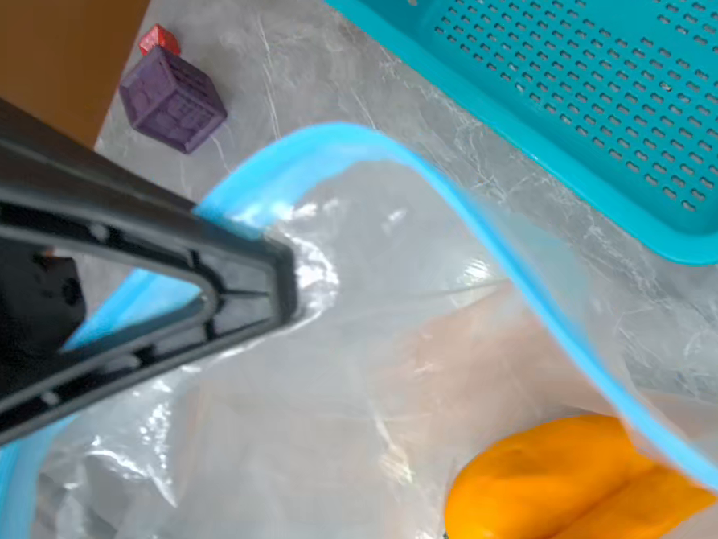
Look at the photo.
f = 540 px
Query: Kindly provide the distance between the point at (582, 228) and the point at (548, 59). Answer in millimetres. No need to be exact.
Result: 124
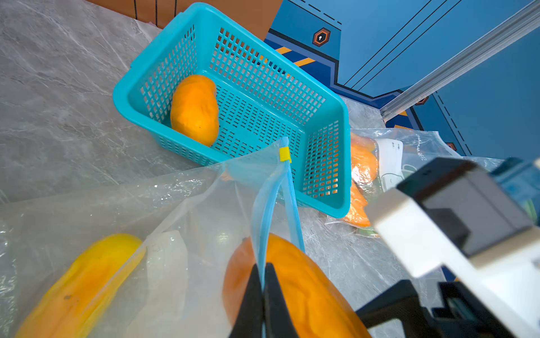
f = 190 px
Query: Kindly provide the distance between the point at (346, 29) and the yellow fruit at (81, 286). Answer in millimetres. No need to be exact.
Result: 645
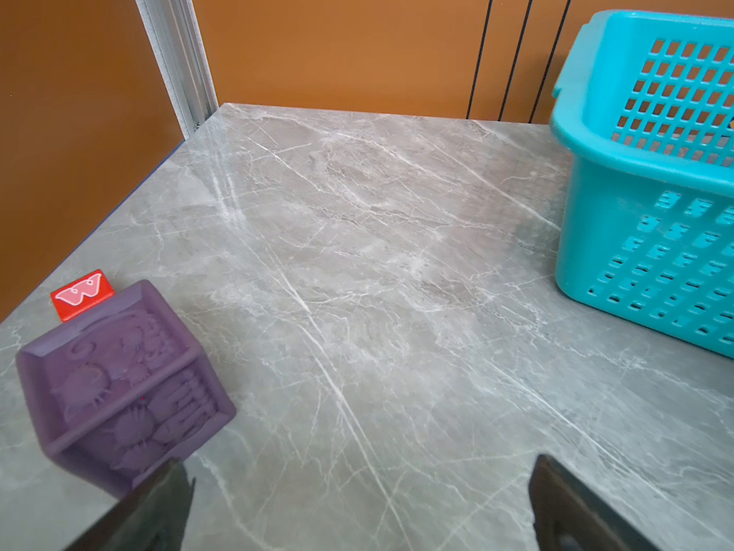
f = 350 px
Query: Kindly provide the distance between the purple cube at (124, 386) and the teal basket at (719, 272). Answer in millimetres. No need to be exact.
Result: 254
